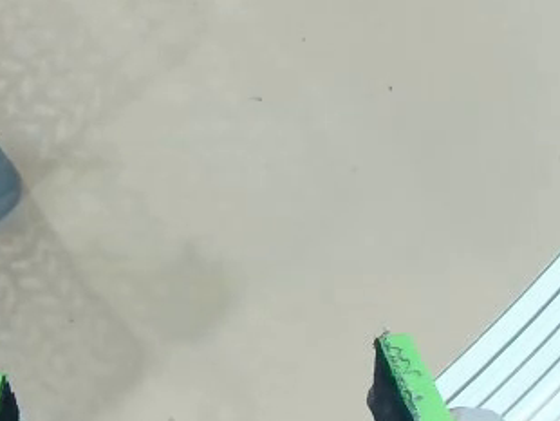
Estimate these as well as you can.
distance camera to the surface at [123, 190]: 0.360 meters
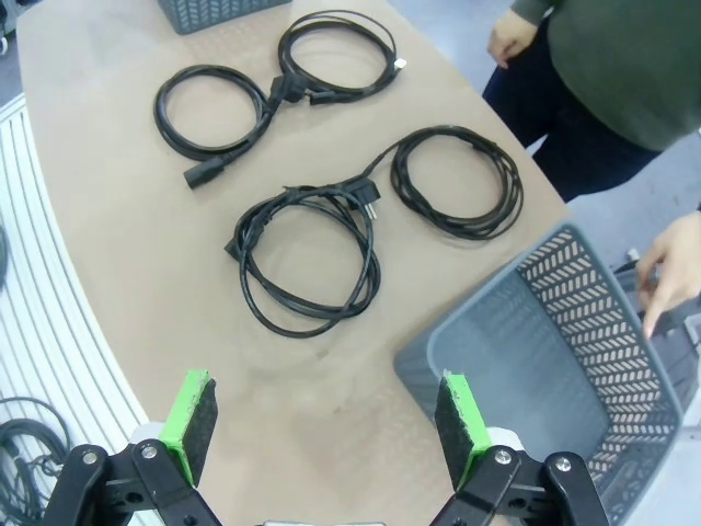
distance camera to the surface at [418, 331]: 0.429 meters
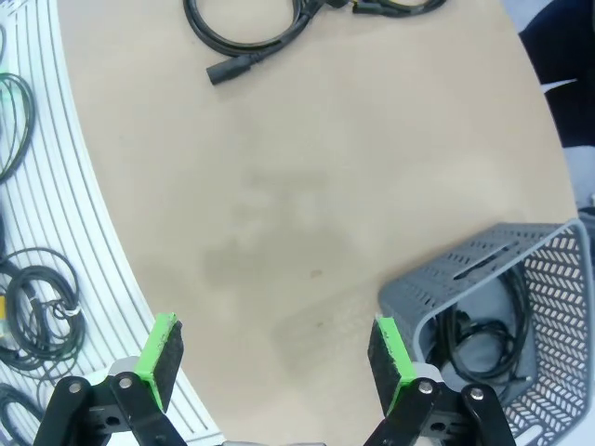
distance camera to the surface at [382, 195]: 0.362 meters
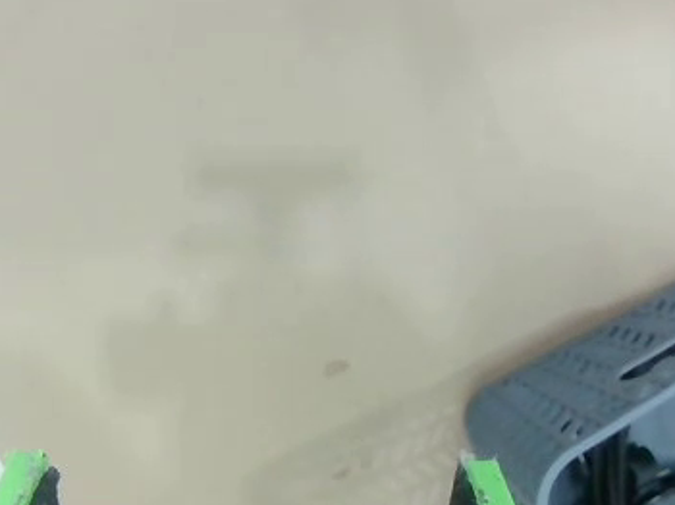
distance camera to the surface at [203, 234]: 0.350 meters
